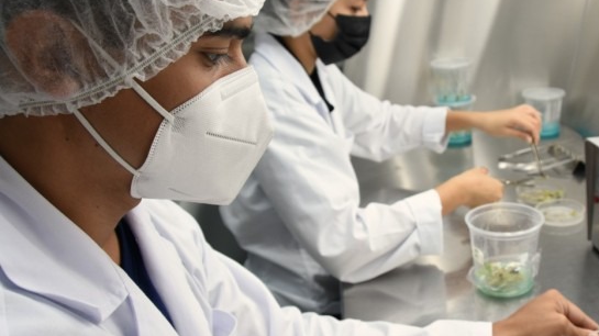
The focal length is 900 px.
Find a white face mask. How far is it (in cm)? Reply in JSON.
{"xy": [203, 142], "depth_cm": 76.9}
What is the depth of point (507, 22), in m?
1.713
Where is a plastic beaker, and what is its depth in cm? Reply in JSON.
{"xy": [505, 248], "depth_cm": 106.7}
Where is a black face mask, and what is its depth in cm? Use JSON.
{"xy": [343, 38], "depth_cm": 127.2}
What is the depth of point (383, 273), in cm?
113.6
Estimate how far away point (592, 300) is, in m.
1.022
